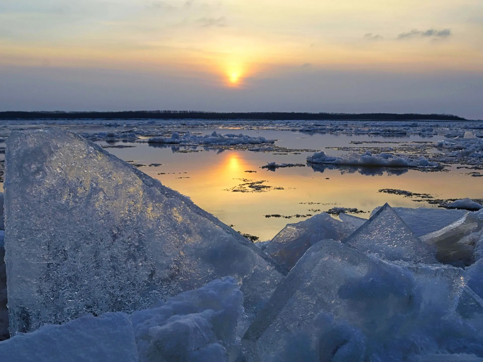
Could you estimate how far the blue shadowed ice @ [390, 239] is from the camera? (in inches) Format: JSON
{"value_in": 105.6}
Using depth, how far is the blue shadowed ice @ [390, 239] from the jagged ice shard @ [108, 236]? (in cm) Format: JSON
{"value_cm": 105.6}
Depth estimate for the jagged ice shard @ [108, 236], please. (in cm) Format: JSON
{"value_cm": 239.8}
